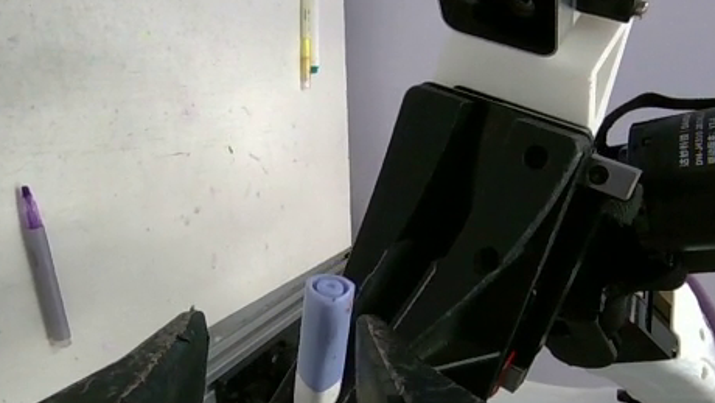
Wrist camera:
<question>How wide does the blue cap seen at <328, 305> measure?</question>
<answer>12 millimetres.</answer>
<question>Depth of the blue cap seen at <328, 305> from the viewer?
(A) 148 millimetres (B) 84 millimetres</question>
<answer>A</answer>
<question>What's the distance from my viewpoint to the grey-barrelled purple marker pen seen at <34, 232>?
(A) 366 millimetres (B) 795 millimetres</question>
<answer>A</answer>
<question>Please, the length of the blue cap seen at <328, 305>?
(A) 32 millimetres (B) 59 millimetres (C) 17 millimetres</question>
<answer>A</answer>
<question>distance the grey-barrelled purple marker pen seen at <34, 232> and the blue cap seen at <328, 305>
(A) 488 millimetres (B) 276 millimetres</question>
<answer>B</answer>
